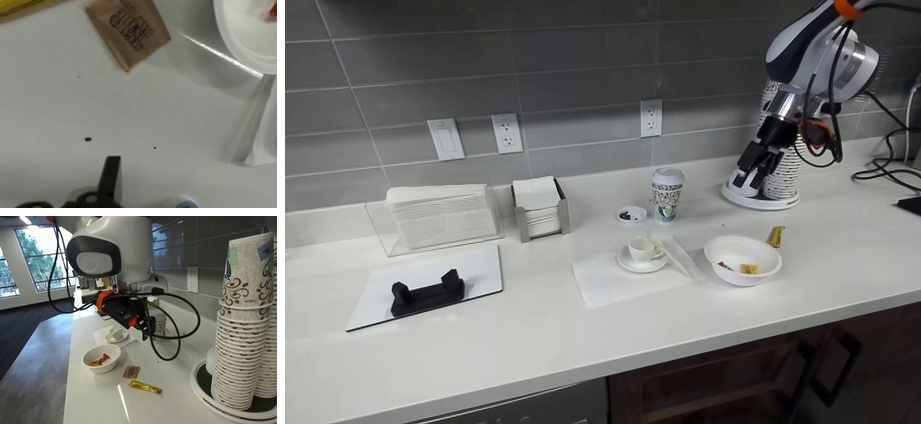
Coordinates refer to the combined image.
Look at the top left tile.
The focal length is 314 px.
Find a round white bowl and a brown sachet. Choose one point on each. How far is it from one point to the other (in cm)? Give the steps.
Round white bowl: pixel (248, 56), depth ≈ 25.3 cm
Brown sachet: pixel (128, 23), depth ≈ 25.5 cm
Difference across the image ≈ 10.0 cm
Depth difference = 25.5 - 25.3 = 0.2 cm
Straight-line distance = √(difference across the image² + depth difference²) = √(10.0² + 0.2²) = 10.0 cm
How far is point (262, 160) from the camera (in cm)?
39.0
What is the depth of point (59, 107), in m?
0.272
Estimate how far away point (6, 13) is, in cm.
21.8
